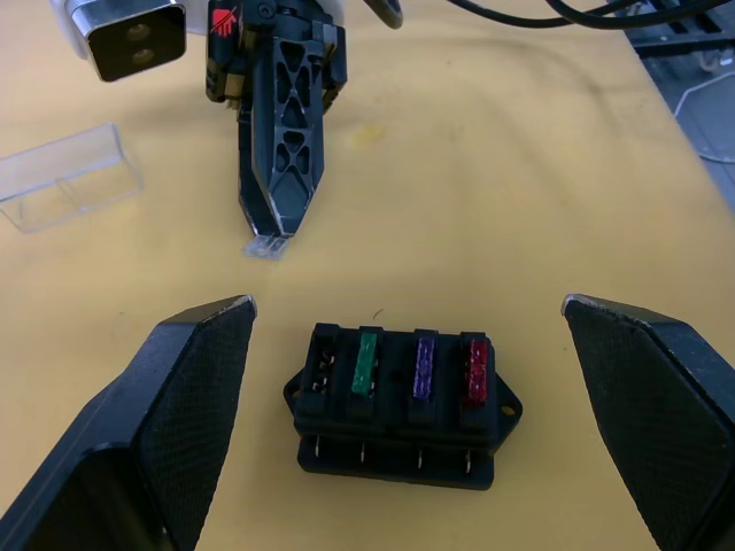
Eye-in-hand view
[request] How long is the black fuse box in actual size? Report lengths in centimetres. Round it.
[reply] Best guess, 8 cm.
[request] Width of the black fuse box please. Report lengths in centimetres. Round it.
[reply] The black fuse box: about 5 cm.
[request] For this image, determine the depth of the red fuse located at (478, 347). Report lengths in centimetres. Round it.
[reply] 14 cm, roughly.
